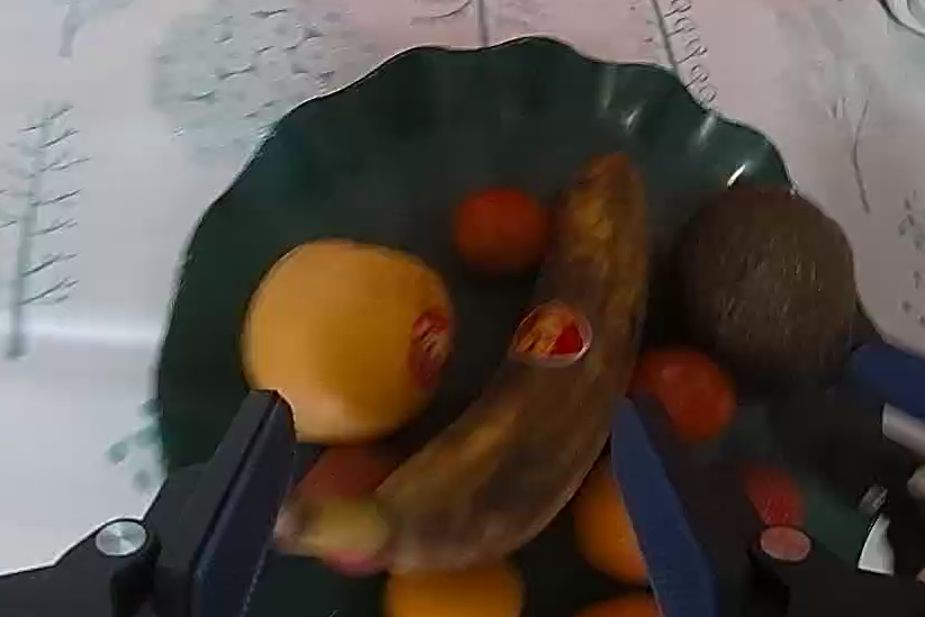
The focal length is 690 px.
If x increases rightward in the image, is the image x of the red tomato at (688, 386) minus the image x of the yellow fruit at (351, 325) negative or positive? Positive
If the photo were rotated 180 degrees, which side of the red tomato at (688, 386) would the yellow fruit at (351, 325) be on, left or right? Right
